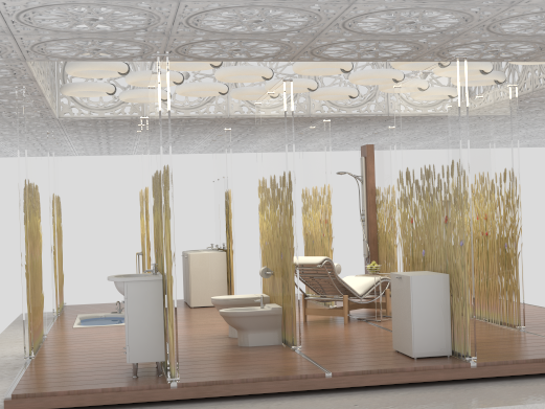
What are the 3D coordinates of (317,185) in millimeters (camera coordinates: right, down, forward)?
(647, -269, 13279)

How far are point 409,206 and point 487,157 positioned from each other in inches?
65.4

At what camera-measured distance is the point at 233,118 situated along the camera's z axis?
46.0 feet

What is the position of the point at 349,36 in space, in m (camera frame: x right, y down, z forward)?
(0.66, -1.43, 7.87)

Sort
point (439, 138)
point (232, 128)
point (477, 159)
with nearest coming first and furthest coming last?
point (439, 138), point (477, 159), point (232, 128)

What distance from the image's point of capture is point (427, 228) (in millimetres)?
8649

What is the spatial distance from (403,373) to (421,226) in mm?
1765

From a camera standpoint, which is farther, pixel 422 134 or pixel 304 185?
pixel 304 185

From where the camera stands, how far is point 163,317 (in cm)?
764

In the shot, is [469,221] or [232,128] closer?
[469,221]

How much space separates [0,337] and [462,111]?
23.8ft

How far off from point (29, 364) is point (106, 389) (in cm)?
170

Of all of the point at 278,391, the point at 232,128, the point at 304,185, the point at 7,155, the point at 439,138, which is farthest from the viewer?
the point at 7,155

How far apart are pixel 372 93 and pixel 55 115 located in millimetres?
4730

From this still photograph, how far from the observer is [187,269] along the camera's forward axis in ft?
45.6

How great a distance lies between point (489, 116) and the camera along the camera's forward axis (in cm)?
1025

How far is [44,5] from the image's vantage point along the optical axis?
6.49 m

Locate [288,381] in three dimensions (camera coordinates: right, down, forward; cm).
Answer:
(13, 141, 740)

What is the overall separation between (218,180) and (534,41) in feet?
22.8

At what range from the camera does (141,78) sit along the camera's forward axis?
11313mm

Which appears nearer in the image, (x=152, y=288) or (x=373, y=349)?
(x=152, y=288)

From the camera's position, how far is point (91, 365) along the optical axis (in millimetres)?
8401

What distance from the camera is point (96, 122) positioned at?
1402 centimetres
